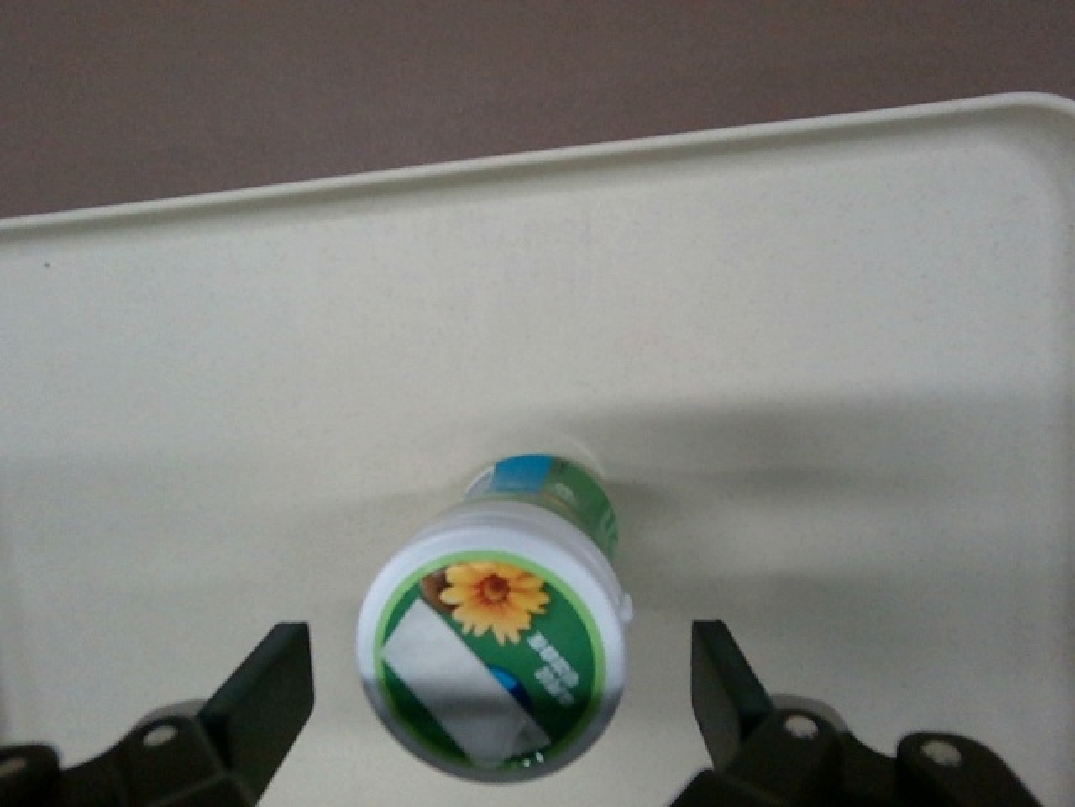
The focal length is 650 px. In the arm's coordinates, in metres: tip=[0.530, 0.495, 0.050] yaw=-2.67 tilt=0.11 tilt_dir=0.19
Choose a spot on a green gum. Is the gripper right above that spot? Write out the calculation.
Green gum: pixel (499, 653)
Going straight down, the gripper lands at: (504, 626)
Error right in the picture ≈ 0.005 m
Error up in the picture ≈ 0.007 m (as if seen from straight overhead; perspective puts the point's pixel below the landing spot)
Picture right, in the arm's axes = (cos(yaw), sin(yaw)) = (cos(-2.67), sin(-2.67)) = (-0.891, -0.454)
Picture up, in the arm's axes = (-sin(yaw), cos(yaw)) = (0.454, -0.891)
Move = error right × picture right + error up × picture up = 0.005 × (-0.891, -0.454) + 0.007 × (0.454, -0.891) = (-0.001, -0.009) m
New position = tip + move = (0.530, 0.495) + (-0.001, -0.009) = (0.529, 0.486) m
Length of the move = √((-0.001)² + (-0.009)²) = 0.009 m
Lined up (within 0.02 m)? 0.009 < 0.02, so yes
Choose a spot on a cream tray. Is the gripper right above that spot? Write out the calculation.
Cream tray: pixel (842, 337)
Going straight down, the gripper lands at: (504, 626)
Error right in the picture ≈ 0.095 m
Error up in the picture ≈ 0.067 m
Picture right, in the arm's axes = (cos(yaw), sin(yaw)) = (cos(-2.67), sin(-2.67)) = (-0.891, -0.454)
Picture up, in the arm's axes = (-sin(yaw), cos(yaw)) = (0.454, -0.891)
Move = error right × picture right + error up × picture up = 0.095 × (-0.891, -0.454) + 0.067 × (0.454, -0.891) = (-0.054, -0.103) m
New position = tip + move = (0.530, 0.495) + (-0.054, -0.103) = (0.476, 0.392) m
Length of the move = √((-0.054)² + (-0.103)²) = 0.116 m
Lined up (within 0.02 m)? 0.116 ≥ 0.02, so no
